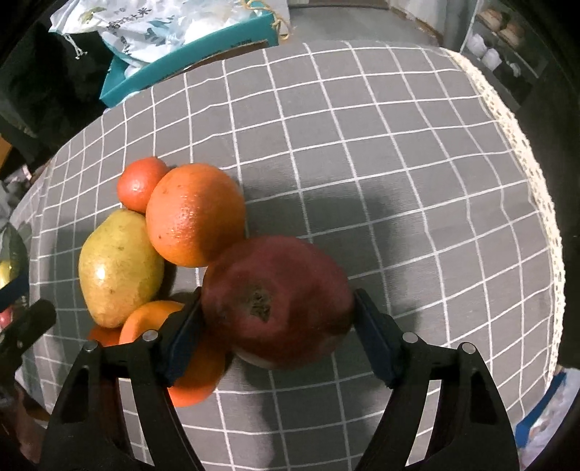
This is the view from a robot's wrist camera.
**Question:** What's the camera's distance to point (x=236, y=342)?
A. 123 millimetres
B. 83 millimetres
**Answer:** B. 83 millimetres

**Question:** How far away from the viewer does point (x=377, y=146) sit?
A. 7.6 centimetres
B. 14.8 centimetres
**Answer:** B. 14.8 centimetres

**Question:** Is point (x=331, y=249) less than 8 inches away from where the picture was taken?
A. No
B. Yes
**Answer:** B. Yes

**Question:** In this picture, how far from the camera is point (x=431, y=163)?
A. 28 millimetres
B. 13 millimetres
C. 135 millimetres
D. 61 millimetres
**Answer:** C. 135 millimetres

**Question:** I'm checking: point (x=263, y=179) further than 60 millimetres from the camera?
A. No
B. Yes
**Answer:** B. Yes

